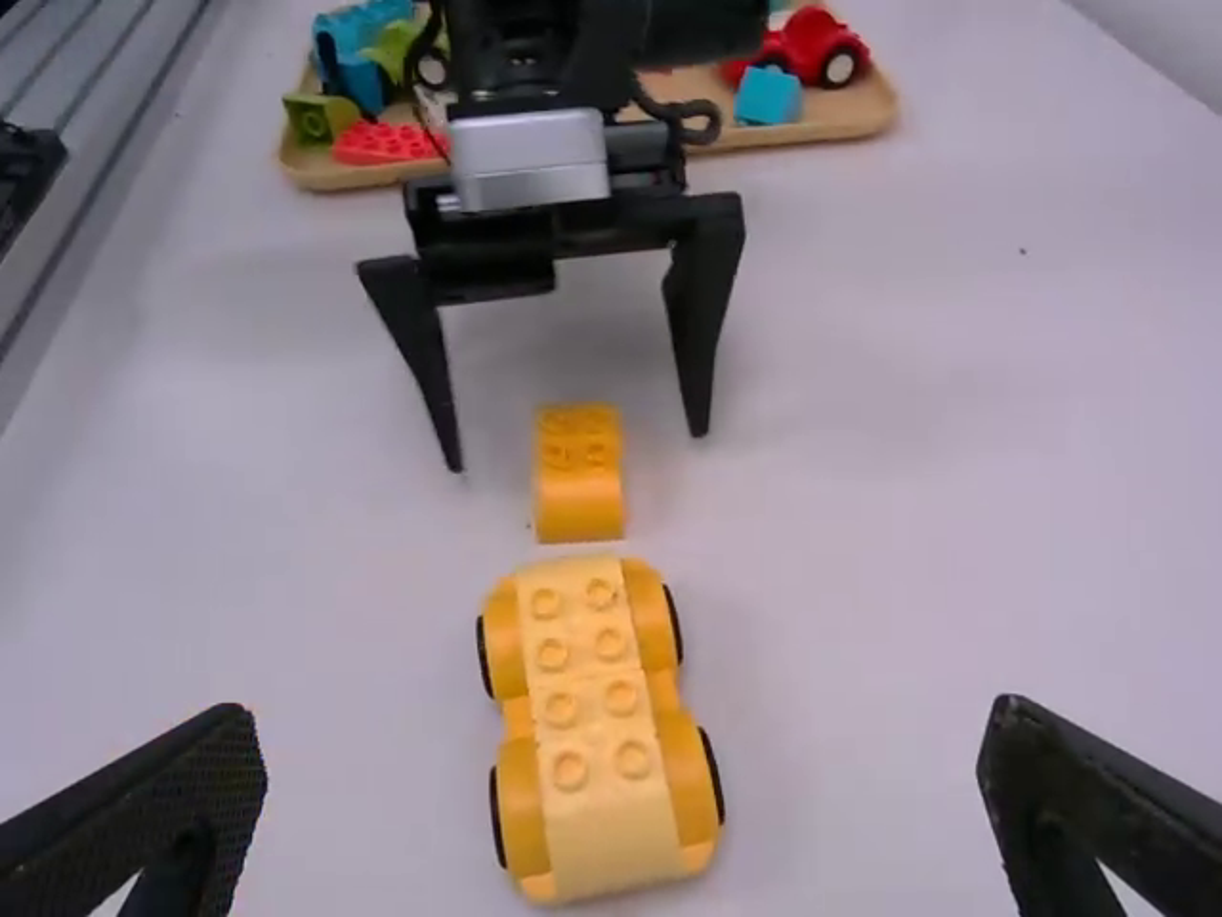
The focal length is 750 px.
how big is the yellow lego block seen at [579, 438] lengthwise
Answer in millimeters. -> 53mm
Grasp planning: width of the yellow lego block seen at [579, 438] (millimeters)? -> 31mm
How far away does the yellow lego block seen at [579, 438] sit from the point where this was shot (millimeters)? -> 279mm
